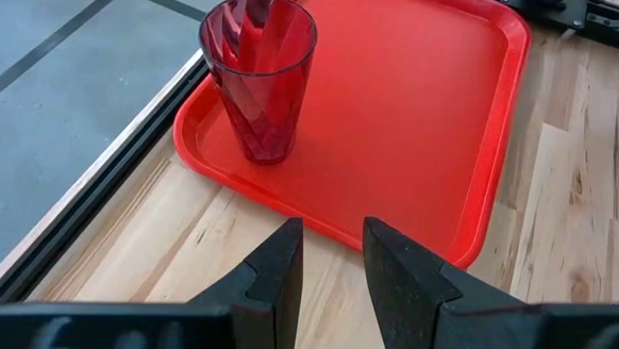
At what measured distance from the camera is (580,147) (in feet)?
1.428

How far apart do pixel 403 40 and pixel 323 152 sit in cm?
23.1

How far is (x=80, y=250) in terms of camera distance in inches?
12.94

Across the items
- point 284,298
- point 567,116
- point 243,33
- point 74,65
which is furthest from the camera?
point 74,65

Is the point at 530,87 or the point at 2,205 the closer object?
the point at 530,87

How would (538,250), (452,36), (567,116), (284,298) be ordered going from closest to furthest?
(284,298), (538,250), (567,116), (452,36)

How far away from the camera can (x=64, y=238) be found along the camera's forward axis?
325mm

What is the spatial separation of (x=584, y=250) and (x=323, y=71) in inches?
14.37

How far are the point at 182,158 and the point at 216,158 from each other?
0.130 ft

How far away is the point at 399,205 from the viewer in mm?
377

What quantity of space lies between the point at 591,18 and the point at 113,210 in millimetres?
709

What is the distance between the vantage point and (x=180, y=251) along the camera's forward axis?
33.6 centimetres

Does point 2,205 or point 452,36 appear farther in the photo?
point 2,205

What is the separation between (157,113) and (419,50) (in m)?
0.364

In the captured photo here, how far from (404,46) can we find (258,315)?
515 mm

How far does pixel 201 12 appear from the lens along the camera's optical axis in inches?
68.04

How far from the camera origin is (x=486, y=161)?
0.400 metres

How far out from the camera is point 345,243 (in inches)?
13.12

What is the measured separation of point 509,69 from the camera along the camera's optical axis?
47.5 centimetres

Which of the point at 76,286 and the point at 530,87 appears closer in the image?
the point at 76,286

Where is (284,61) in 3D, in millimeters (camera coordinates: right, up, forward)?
(-23, 105, 318)

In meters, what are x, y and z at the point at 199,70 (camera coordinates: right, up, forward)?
(-0.137, 0.129, 0.425)

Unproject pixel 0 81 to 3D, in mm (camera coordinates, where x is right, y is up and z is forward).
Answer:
(-1327, 400, 1447)
